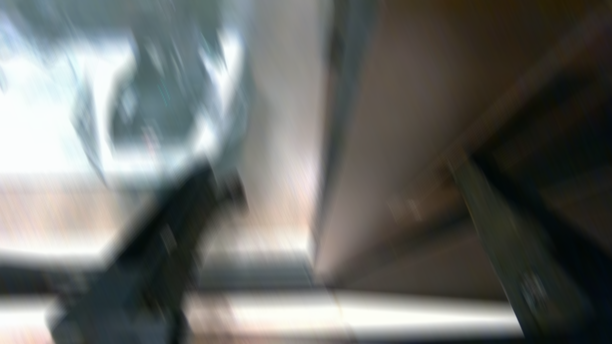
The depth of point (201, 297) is 104.0cm.
